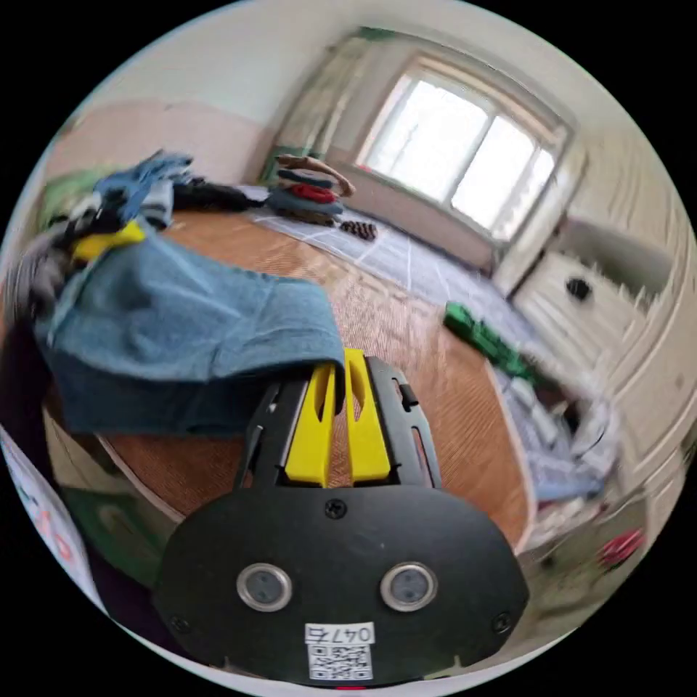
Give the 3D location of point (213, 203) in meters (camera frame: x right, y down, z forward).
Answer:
(-0.735, -0.813, 0.773)

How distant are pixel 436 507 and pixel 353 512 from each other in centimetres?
2.3

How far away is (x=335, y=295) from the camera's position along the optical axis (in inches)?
25.69

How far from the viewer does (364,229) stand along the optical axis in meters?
1.36

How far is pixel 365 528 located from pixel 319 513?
13 millimetres

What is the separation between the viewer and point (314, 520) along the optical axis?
1.69 inches

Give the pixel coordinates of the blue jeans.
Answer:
(189,319)

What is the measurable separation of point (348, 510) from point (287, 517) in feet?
0.05

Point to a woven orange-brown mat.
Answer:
(435, 377)

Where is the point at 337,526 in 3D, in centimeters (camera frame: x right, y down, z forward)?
(-0.3, 4.4, 4.2)

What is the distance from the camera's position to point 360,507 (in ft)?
0.15

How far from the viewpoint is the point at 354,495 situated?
0.161 ft

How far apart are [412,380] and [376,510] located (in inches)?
19.44

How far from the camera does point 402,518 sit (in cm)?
4.3

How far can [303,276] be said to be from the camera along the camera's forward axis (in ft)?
2.16

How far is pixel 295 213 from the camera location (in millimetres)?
1086
